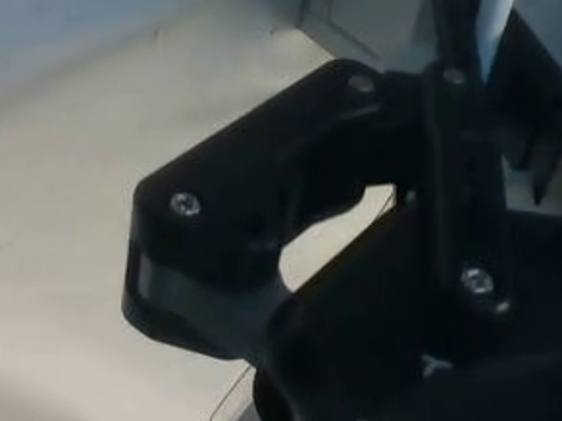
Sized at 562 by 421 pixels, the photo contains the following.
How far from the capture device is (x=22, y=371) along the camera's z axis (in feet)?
2.09

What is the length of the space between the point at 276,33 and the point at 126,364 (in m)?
0.22

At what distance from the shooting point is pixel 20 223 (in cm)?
57.6

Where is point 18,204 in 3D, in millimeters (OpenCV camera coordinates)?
(-126, -3, 568)

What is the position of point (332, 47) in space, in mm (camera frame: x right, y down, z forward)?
(27, -86, 609)

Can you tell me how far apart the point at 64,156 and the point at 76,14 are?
7.7 centimetres

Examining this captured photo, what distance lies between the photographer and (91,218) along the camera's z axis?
604mm

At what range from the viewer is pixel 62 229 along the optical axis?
1.953 feet

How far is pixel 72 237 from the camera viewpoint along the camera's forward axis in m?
0.60

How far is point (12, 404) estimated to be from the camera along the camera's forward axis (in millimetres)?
649

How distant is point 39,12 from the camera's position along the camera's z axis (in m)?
0.51

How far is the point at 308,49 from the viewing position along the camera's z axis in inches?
24.89

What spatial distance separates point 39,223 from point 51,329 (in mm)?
76

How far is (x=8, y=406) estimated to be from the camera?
648 mm

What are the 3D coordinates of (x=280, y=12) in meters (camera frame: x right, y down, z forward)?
(0.000, -0.102, 0.602)
